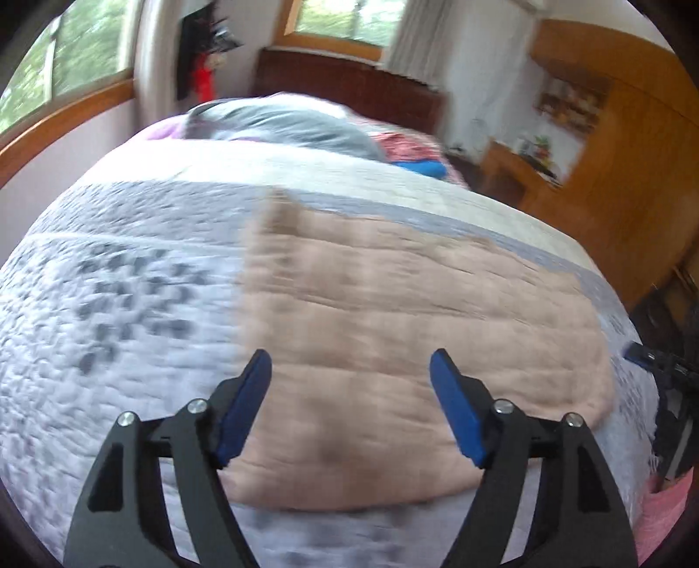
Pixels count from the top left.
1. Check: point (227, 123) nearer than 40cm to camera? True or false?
false
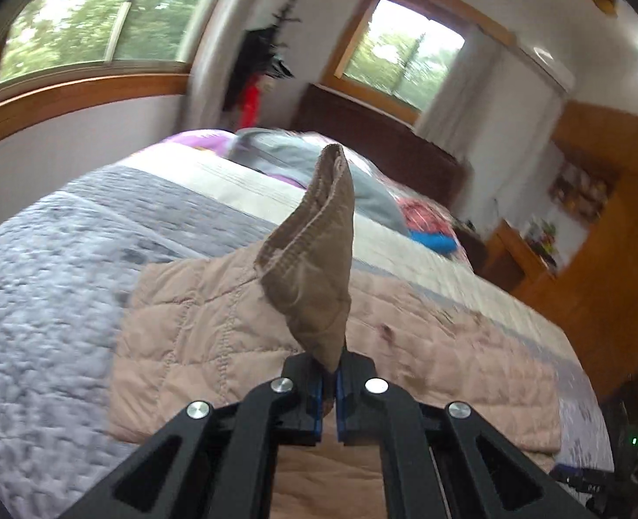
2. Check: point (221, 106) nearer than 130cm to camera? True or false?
false
